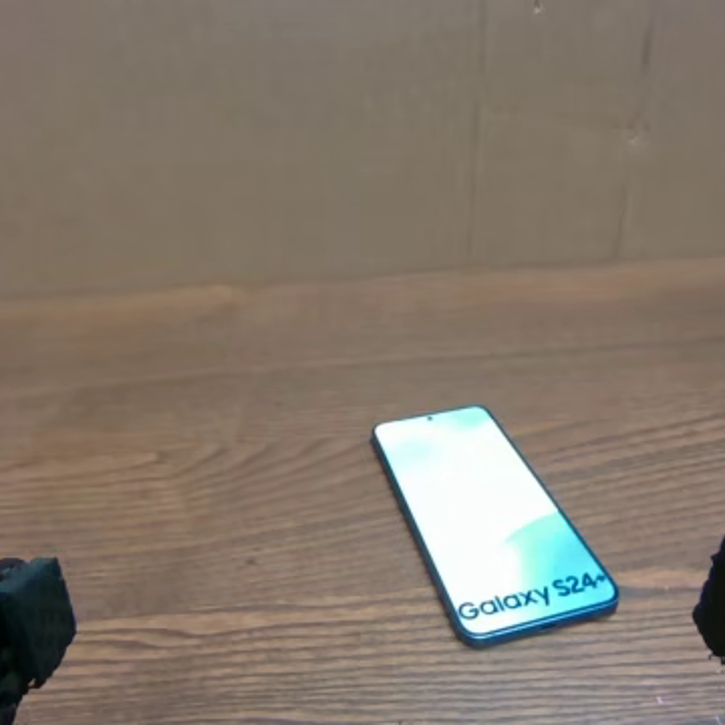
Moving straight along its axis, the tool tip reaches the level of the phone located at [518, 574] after 0.155 metres.
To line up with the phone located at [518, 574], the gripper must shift right.
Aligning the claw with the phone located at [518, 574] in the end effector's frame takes 0.072 metres to the right and 0.146 metres down.
